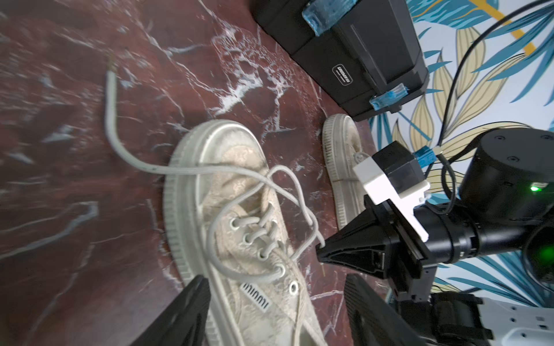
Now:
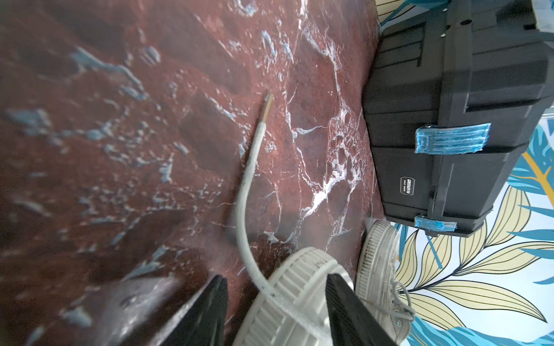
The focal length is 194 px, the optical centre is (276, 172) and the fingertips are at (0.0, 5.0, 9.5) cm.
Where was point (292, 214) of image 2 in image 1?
[197, 112]
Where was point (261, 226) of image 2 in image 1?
[161, 119]
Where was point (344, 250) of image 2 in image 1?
[293, 145]
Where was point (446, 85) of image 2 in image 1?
out of view
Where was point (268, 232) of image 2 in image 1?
[173, 123]
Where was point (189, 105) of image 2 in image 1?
[44, 40]
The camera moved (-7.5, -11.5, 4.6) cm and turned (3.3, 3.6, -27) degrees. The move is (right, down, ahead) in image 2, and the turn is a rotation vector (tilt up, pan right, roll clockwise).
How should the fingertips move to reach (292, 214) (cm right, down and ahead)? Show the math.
Same point in image 1: (197, 112)
Lens distortion: small
With the camera's turn undone = (197, 112) rotated by (-3.3, -3.6, 27) degrees = (218, 91)
Disparity in y = 91 - 214 = -123 px
Pixels from centre = 91 - 172 = -81 px
Depth = (focal length * move down - pixels from centre * move ahead) / disparity = (194 * (-11.5) - (-81) * 4.6) / (-123) = (-2231 - (-372.6)) / (-123) = -1858.4 / (-123) = 15.1 cm
Right of the camera ~ 1.3 cm
Down from the camera ~ 3.1 cm
Offset = (right, down, depth) - fingertips = (1.3, 3.1, 15.1) - (0.0, 5.0, 9.5) = (1.3, -1.9, 5.6) cm
Between the fingers? no
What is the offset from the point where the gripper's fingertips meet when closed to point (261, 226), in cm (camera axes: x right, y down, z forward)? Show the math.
Same point in image 1: (161, 119)
Lens distortion: small
With the camera's turn undone = (161, 119) rotated by (-3.3, -3.6, 27) degrees = (182, 79)
Disparity in y = 79 - 226 = -147 px
Pixels from centre = 79 - 172 = -93 px
Depth = (focal length * move down - pixels from centre * move ahead) / disparity = (194 * (-11.5) - (-93) * 4.6) / (-147) = (-2231 - (-427.8)) / (-147) = -1803.2 / (-147) = 12.3 cm
Right of the camera ~ -0.9 cm
Down from the camera ~ 3.2 cm
Offset = (right, down, depth) - fingertips = (-0.9, 3.2, 12.3) - (0.0, 5.0, 9.5) = (-0.9, -1.8, 2.8) cm
Between the fingers? no
